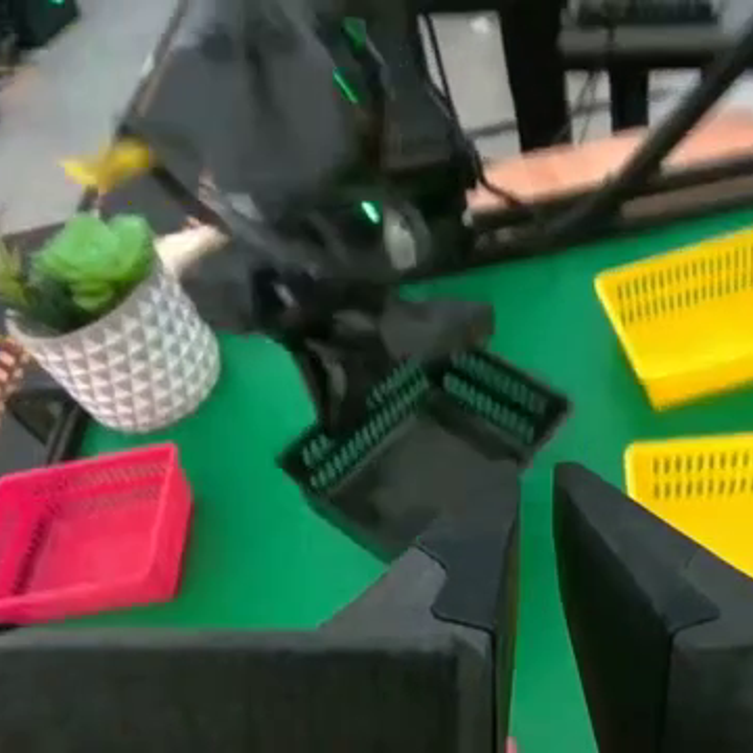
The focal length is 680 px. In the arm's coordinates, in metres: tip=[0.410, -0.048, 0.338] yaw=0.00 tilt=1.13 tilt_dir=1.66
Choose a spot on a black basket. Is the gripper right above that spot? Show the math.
Black basket: at (463, 415)
Where the gripper would land: below the image
Gap right in the image ≈ -0.062 m
Gap up in the image ≈ 0.238 m
Image right, in the arm's axes = (cos(yaw), sin(yaw)) = (cos(0.00), sin(0.00)) = (1.000, 0.000)
Image up, in the arm's axes = (-sin(yaw), cos(yaw)) = (0.000, 1.000)
Move = gap right × image right + gap up × image up = -0.062 × (1.000, 0.000) + 0.238 × (0.000, 1.000) = (-0.062, 0.238) m
New position = tip + move = (0.410, -0.048) + (-0.062, 0.238) = (0.348, 0.190) m
Length of the move = √((-0.062)² + 0.238²) = 0.246 m
Lined up (within 0.02 m)? 0.246 ≥ 0.02, so no
